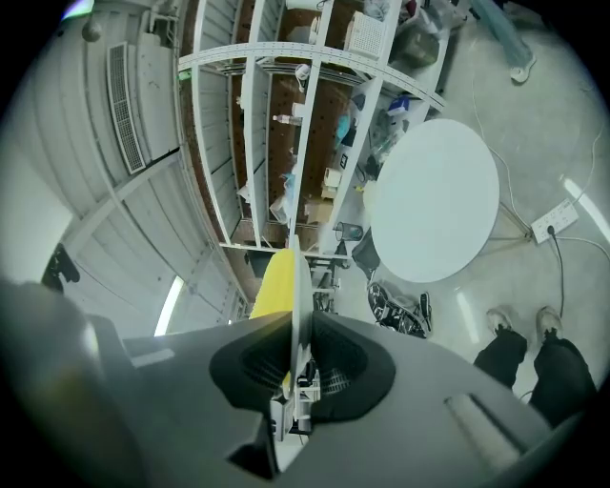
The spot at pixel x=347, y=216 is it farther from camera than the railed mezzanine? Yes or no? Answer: no railed mezzanine visible
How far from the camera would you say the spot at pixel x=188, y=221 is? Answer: approximately 2.13 metres
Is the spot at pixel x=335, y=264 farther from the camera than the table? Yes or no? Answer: yes
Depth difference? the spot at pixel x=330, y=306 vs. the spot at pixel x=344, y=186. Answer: approximately 1.70 metres
